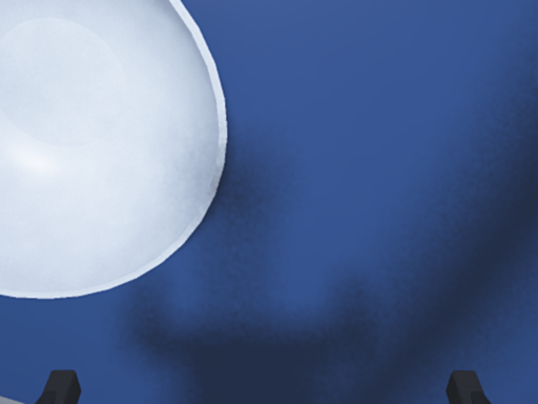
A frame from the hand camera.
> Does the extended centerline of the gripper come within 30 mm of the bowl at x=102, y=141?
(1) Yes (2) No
(2)
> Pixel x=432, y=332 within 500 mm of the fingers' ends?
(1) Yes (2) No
(1)
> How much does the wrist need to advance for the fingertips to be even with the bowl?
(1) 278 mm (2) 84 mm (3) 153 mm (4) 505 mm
(3)
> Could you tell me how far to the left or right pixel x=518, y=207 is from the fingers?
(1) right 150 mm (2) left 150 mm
(1)
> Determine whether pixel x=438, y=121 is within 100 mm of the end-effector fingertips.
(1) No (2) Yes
(1)
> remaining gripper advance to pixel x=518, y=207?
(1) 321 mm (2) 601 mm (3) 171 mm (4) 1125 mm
(3)
